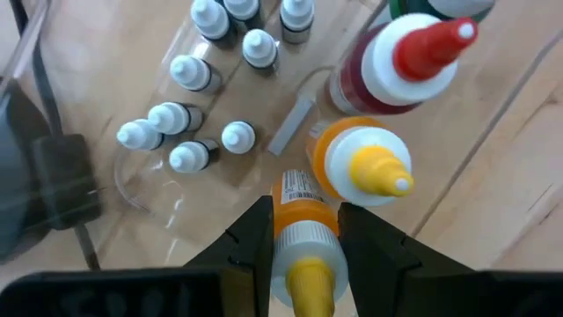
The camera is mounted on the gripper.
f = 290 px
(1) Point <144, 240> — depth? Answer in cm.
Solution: 21.2 centimeters
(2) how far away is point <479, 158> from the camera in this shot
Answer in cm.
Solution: 19.5 centimeters
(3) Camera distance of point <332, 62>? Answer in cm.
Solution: 19.3 centimeters
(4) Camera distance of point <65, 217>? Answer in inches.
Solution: 7.3 inches
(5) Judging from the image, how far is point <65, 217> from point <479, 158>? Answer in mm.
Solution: 281 millimeters
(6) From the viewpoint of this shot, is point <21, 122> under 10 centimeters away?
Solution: no
